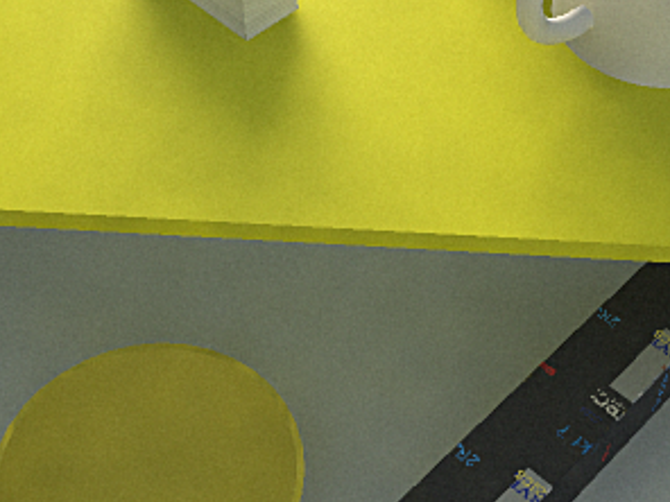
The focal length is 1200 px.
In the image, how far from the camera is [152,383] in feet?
1.68

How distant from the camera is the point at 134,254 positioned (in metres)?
0.58

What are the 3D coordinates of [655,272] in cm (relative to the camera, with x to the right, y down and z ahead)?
(13.8, 0.9, 51.0)

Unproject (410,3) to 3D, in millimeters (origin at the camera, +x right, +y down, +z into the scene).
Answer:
(32, -103, 501)

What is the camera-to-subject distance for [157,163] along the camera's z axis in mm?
447

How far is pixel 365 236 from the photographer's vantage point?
428mm

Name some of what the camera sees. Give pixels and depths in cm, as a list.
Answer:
- bowl (145, 485): 49.7 cm

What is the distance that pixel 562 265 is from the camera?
1.867ft

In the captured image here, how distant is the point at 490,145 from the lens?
1.475 ft

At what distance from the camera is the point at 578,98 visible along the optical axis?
1.525 ft

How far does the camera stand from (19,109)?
1.526 feet
